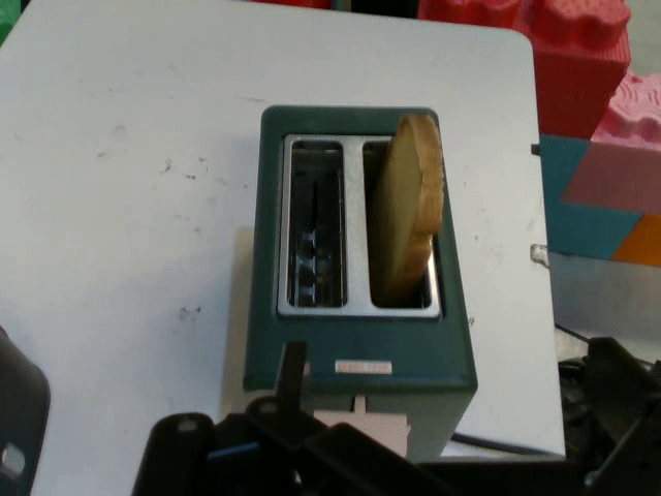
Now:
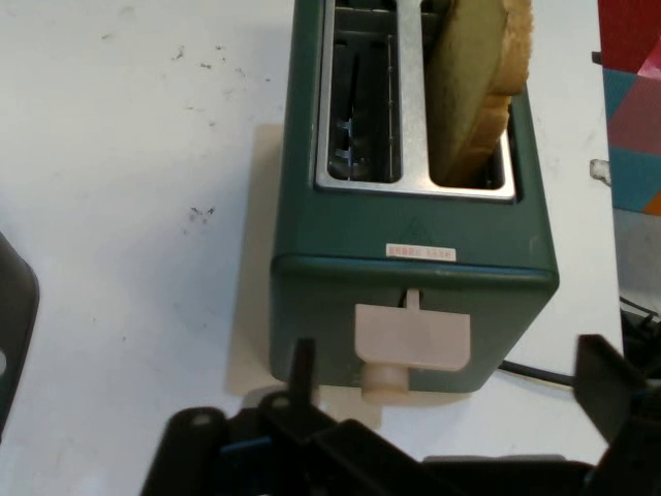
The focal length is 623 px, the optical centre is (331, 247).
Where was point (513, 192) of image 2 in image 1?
[439, 310]
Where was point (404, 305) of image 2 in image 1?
[353, 409]
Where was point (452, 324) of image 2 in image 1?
[393, 423]
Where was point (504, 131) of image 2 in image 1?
[430, 258]
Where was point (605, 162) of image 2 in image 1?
[544, 247]
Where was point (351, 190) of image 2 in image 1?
[307, 316]
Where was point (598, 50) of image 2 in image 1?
[537, 142]
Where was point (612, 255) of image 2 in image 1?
[551, 332]
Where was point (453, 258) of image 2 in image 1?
[390, 371]
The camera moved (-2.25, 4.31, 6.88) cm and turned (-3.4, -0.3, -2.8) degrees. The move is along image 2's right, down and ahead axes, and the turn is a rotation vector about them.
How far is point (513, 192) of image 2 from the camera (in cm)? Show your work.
Same point in image 1: (439, 310)
Lens distortion: small
Corrected for the turn = (439, 310) rotated by (3.4, 0.3, 2.8) degrees = (440, 278)
Shift in y = 278 − 192 = 86 px
Pixels from centre = 278 − 247 = 31 px
Depth = (focal length × move down − pixels from centre × move ahead) ÷ shift = (623 × 4.31 − 31 × 6.88) ÷ 86 = (2685.13 − 213.28) ÷ 86 = 2471.85 ÷ 86 = 28.7 cm
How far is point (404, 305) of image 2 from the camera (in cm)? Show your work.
Same point in image 1: (353, 409)
Lens distortion: small
Corrected for the turn = (353, 409) rotated by (3.4, 0.3, 2.8) degrees = (349, 371)
Shift in y = 371 − 305 = 66 px
Pixels from centre = 371 − 247 = 124 px
Depth = (focal length × move down − pixels from centre × move ahead) ÷ shift = (623 × 4.31 − 124 × 6.88) ÷ 66 = (2685.13 − 853.12) ÷ 66 = 1832.01 ÷ 66 = 27.8 cm
